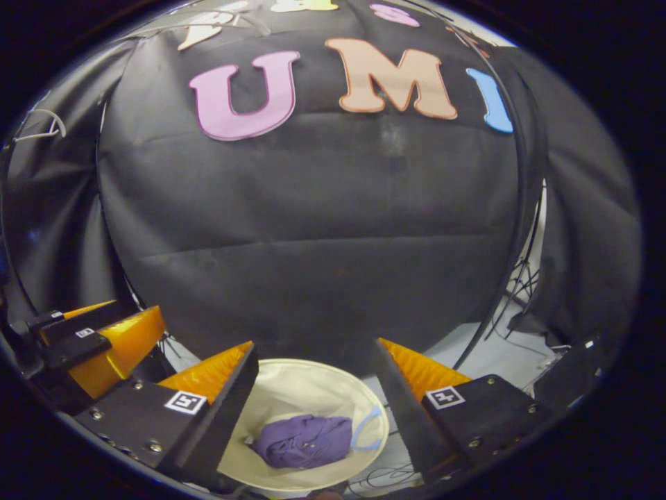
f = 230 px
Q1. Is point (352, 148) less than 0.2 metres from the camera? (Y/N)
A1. N

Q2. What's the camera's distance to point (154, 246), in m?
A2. 0.447 metres

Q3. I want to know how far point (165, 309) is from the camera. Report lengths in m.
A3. 0.520 metres

